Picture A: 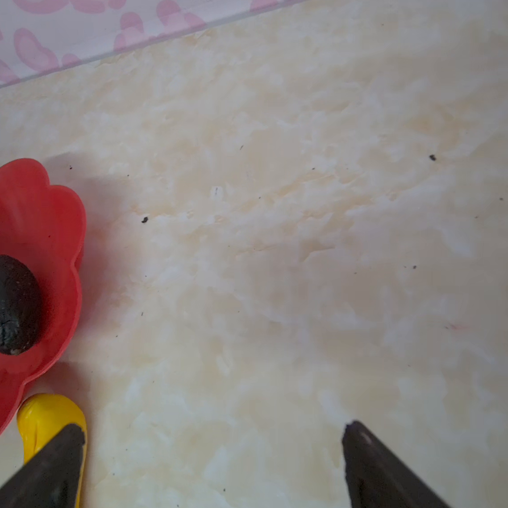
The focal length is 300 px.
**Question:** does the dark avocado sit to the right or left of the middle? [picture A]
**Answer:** left

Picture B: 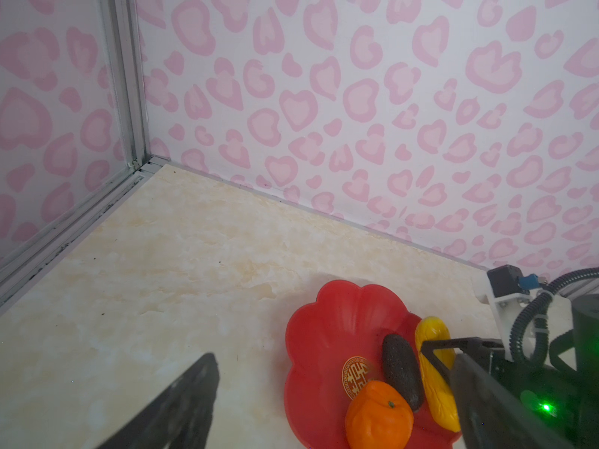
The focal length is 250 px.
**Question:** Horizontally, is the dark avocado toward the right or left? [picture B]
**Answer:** right

